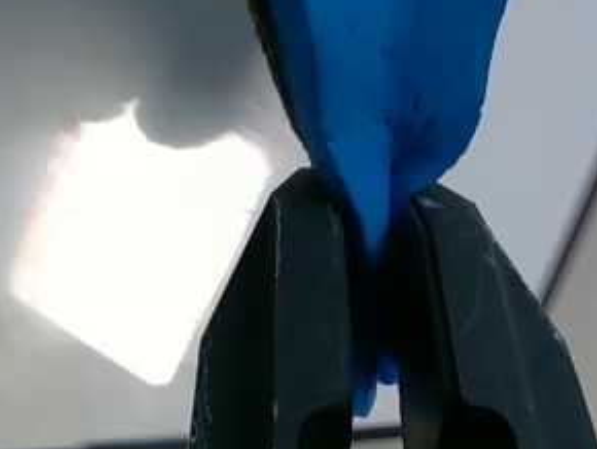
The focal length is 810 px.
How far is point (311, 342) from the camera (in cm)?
8.9
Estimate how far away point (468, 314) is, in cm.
9.2
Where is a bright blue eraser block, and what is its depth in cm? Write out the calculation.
Location: (390, 50)
Endpoints: (280, 96), (490, 66)
Size in pixels = √((490 − 280)² + (96 − 66)²) = 212 px
Real size ≈ 3.0 cm
Depth = focal length × real size / size in pixels = 810 × 3.0 / 212 = 11.5 cm
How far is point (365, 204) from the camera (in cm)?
11.2
